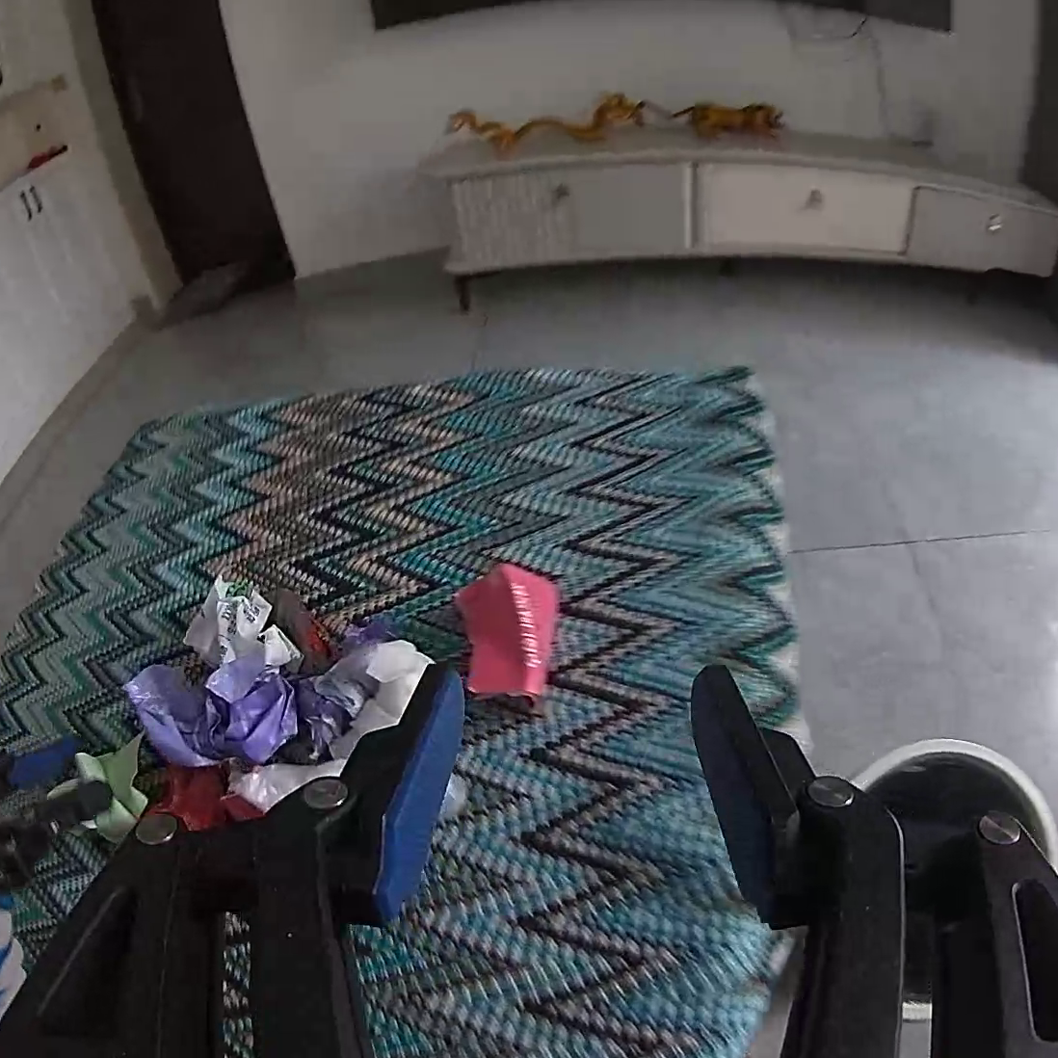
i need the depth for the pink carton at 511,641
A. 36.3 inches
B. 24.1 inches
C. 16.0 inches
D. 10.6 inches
D. 10.6 inches
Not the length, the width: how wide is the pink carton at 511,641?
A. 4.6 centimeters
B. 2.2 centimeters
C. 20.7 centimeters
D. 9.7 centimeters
A. 4.6 centimeters
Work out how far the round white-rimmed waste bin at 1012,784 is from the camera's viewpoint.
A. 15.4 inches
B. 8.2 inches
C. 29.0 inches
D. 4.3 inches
A. 15.4 inches
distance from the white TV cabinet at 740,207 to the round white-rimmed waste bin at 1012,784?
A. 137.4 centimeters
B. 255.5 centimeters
A. 137.4 centimeters
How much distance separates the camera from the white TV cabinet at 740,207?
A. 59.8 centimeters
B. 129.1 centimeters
B. 129.1 centimeters
